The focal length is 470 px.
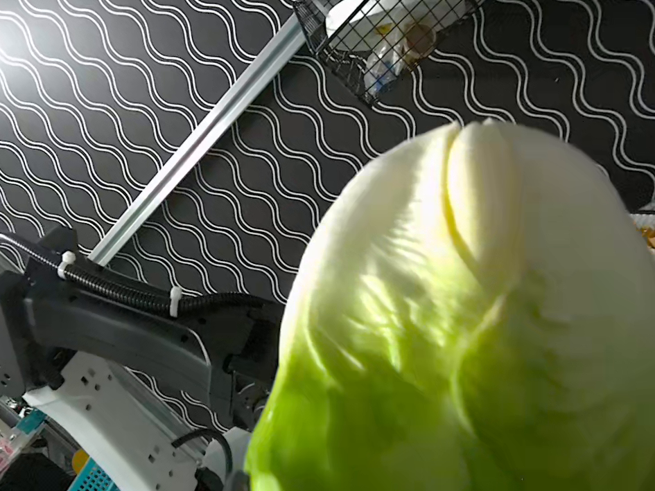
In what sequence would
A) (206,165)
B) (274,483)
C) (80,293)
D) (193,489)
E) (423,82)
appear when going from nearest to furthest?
(274,483) → (80,293) → (193,489) → (423,82) → (206,165)

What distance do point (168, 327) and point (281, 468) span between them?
274mm

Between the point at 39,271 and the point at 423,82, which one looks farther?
the point at 423,82

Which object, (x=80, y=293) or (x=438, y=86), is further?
(x=438, y=86)

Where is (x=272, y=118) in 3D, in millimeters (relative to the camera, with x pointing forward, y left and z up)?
(607, 78, 157)

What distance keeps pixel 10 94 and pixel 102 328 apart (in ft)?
1.618

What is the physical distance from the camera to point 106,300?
1.112ft

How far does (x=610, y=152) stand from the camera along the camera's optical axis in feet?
1.930

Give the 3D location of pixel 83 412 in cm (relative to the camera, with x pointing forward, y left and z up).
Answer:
(39.3, 22.0, -13.9)

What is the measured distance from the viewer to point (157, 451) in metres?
0.463

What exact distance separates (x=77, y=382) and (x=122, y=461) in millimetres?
87

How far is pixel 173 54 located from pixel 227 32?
0.258ft

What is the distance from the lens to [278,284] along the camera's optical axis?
0.722 meters

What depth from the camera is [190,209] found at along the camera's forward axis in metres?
0.681

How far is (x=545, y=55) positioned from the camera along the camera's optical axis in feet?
1.800

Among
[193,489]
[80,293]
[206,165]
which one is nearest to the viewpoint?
[80,293]

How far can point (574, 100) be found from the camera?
1.859ft

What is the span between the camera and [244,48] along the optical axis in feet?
1.856

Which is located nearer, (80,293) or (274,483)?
(274,483)

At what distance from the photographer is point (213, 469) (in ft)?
1.788

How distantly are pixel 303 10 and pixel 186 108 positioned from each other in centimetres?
19.7

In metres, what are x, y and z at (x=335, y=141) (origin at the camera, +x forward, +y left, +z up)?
(0.614, -0.006, 0.128)

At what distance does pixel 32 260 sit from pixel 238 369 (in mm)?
201
